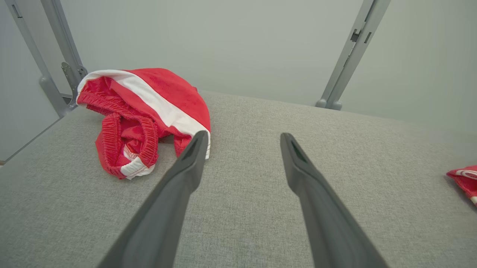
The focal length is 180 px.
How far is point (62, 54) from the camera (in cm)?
64.5
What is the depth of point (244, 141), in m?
0.279
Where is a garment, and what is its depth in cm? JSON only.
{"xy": [151, 104], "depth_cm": 26.4}
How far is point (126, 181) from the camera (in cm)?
21.1
